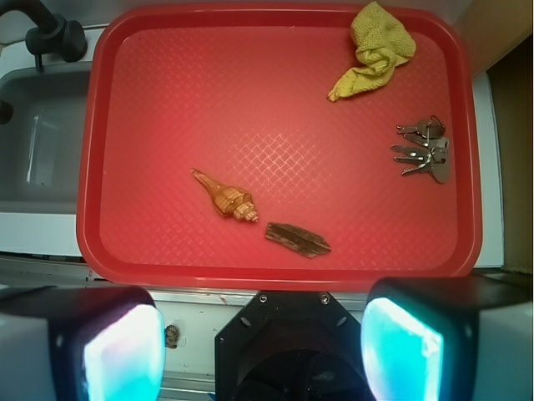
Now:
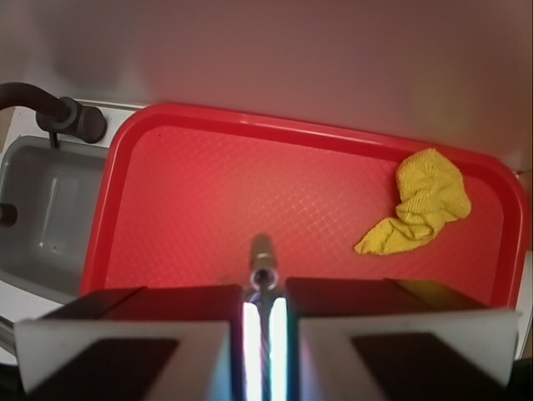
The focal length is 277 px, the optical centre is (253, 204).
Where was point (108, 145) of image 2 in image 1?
[91, 56]
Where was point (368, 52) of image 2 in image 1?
out of view
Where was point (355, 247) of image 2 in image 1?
[329, 96]
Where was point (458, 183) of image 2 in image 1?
[400, 25]
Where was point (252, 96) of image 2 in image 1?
out of view
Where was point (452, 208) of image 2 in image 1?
[401, 48]
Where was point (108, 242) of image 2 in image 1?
[102, 137]
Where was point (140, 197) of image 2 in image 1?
[128, 93]
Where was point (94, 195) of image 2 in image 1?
[82, 110]
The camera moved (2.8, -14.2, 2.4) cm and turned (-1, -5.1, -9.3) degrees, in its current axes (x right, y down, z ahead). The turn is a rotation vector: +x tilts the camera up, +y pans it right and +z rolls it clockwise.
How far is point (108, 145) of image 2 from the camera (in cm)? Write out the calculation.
In image 1: (91, 56)
Lens distortion: too large to triangulate
Estimated depth ≈ 30.8 cm
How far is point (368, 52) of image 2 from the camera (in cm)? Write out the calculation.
In image 1: out of view, so can't triangulate
Estimated depth ≈ 16.8 cm
